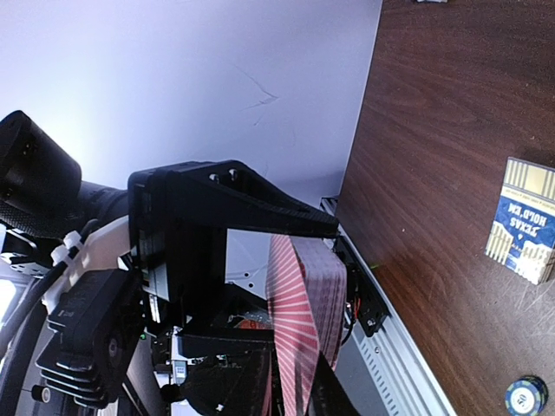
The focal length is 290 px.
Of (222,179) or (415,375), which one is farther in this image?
(415,375)

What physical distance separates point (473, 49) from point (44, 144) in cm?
38.3

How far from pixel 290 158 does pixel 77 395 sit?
21.64 inches

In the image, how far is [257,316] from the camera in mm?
181

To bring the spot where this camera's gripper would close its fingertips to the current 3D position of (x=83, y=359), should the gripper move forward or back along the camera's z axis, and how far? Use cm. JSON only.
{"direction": "back", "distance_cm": 2.7}

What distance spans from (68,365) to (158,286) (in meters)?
0.079

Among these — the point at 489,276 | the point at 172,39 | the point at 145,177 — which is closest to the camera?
the point at 145,177

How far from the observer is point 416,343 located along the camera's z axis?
1.077 ft

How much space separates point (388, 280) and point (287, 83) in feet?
1.231

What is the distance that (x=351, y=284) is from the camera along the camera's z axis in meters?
0.467

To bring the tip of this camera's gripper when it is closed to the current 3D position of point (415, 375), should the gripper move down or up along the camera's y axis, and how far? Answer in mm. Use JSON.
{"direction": "down", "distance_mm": 169}

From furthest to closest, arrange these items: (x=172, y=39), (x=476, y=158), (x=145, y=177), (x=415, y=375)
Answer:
(x=172, y=39) > (x=415, y=375) > (x=476, y=158) > (x=145, y=177)

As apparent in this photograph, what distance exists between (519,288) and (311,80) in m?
0.461

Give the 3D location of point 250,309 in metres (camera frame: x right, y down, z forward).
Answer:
(-0.021, 0.068, 0.184)

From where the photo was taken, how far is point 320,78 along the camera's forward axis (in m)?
0.505

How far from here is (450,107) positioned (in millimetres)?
287

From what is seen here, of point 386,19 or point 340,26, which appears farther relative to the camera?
point 340,26

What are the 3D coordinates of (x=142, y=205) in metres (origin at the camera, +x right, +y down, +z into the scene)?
(-0.068, 0.000, 0.134)

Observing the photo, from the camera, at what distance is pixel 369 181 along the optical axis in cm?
46.6

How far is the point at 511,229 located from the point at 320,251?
19.5cm

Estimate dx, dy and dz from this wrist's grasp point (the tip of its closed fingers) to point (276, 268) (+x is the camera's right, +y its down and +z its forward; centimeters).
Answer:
(-0.5, -2.2, 6.1)

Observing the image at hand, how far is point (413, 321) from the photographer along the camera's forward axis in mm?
340

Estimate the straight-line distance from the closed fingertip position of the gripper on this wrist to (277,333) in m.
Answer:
0.046

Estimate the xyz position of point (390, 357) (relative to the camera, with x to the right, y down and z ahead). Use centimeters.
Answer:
(15.9, 22.2, 37.3)

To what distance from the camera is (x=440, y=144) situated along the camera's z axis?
1.006 ft

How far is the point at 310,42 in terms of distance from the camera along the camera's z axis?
466mm

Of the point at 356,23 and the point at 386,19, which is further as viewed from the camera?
the point at 356,23
